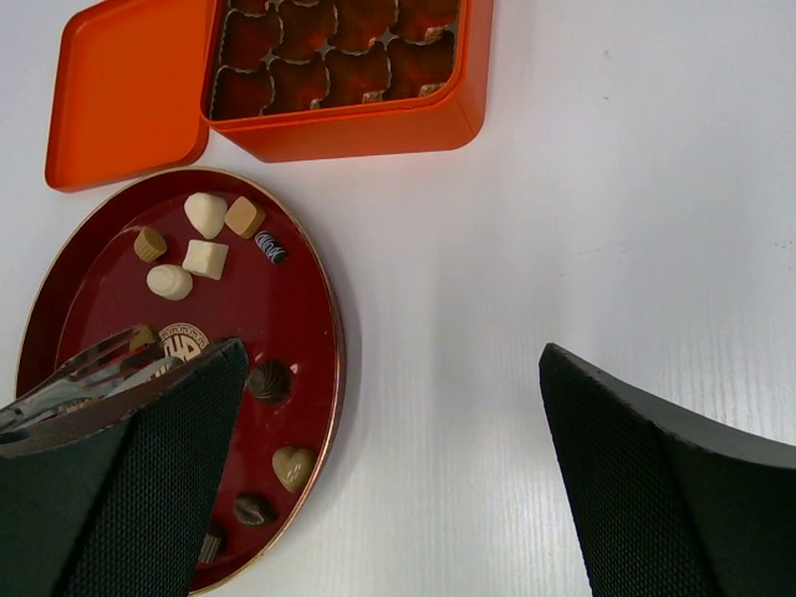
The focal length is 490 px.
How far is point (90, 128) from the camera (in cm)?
45.6
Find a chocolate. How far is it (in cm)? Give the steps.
Location: (269, 378)
Edge pixels: (268, 361), (268, 402)
Size in the image = 402 - 361 = 41 px
Real size ≈ 2.7 cm
Distance from the camera = focal length * real size / size in the image = 490 * 2.7 / 41 = 32.3 cm
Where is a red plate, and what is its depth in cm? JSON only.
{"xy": [277, 307], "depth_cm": 34.1}
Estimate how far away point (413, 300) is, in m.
0.309
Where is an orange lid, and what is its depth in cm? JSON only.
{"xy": [126, 121], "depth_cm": 43.8}
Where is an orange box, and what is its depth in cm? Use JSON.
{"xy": [156, 74], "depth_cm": 43.4}
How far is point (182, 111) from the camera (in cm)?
41.3
